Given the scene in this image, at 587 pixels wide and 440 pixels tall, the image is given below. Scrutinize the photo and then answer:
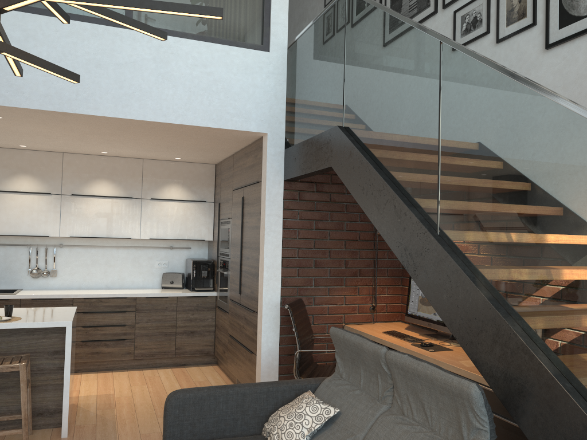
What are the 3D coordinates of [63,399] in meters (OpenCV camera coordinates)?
(-1.68, 1.32, 3.73)

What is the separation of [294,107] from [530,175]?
8.81 ft

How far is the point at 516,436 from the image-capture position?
8.67 ft

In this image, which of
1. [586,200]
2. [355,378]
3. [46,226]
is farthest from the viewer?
[46,226]

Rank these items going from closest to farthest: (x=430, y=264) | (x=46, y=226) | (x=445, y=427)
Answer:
(x=445, y=427), (x=430, y=264), (x=46, y=226)

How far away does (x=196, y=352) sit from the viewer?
5.88 metres

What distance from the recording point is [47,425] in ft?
12.8

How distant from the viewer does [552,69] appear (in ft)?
10.7

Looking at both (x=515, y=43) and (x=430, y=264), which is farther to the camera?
(x=515, y=43)

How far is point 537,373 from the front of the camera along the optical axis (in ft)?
5.88

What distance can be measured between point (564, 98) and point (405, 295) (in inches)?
125

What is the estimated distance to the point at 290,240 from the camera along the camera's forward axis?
4.39m

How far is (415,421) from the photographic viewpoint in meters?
2.26

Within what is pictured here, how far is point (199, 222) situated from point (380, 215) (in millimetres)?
3738

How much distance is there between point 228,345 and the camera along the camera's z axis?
534 cm

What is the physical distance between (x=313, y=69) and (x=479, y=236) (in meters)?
2.28

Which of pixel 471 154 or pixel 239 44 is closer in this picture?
pixel 471 154

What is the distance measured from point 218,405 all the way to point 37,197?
3.86m

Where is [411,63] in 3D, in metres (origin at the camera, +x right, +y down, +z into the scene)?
(0.63, -0.82, 2.68)

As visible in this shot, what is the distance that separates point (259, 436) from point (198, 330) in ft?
10.5

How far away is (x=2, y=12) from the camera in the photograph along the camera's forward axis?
1359 millimetres

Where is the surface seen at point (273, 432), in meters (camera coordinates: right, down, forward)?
(-0.11, 1.13, 2.69)
